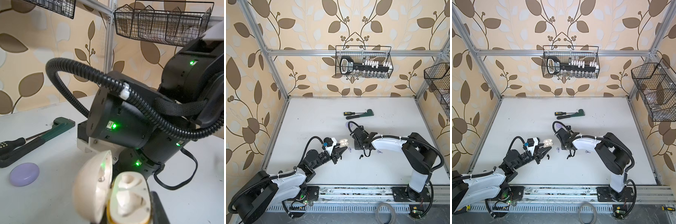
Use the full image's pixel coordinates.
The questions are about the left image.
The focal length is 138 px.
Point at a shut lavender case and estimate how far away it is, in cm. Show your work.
Position in the image: (24, 174)
Opposite edges: (20, 164), (28, 184)
Size in the image = sqrt((28 - 20)^2 + (184 - 164)^2) = 22 px
Physical size ≈ 4.4 cm
Distance from the camera = focal length * physical size / size in the image = 138 * 4.4 / 22 = 27.6 cm
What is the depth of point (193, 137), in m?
0.134
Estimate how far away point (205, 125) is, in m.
0.133
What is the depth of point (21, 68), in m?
0.499
